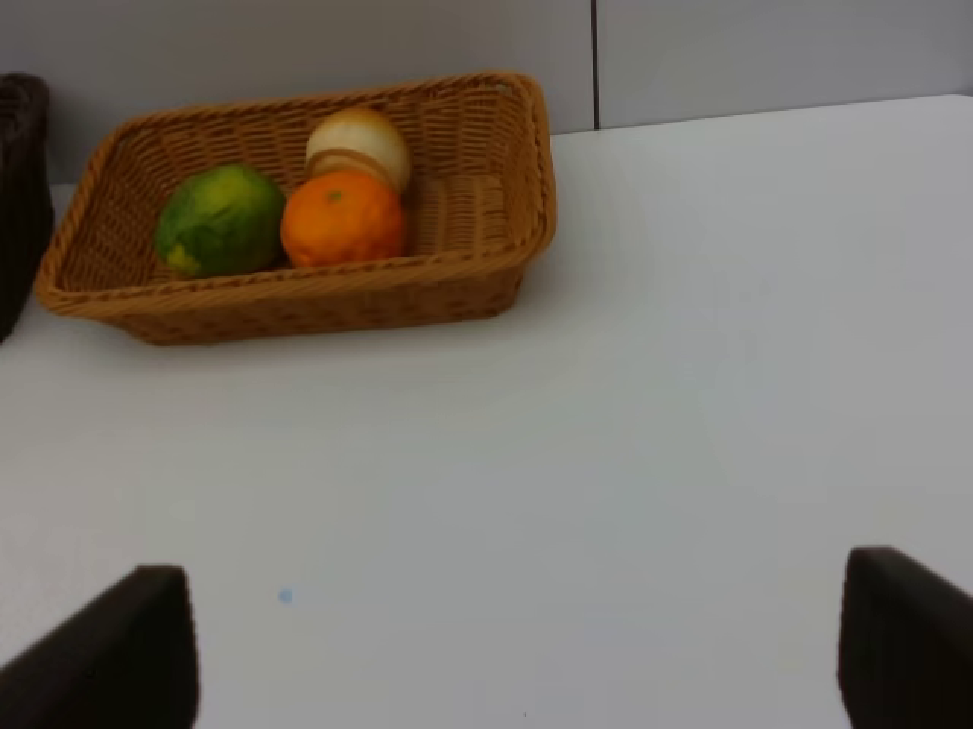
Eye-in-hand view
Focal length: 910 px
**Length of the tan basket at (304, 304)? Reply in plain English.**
Along its longest axis, the tan basket at (304, 304) measures 29.7 centimetres.

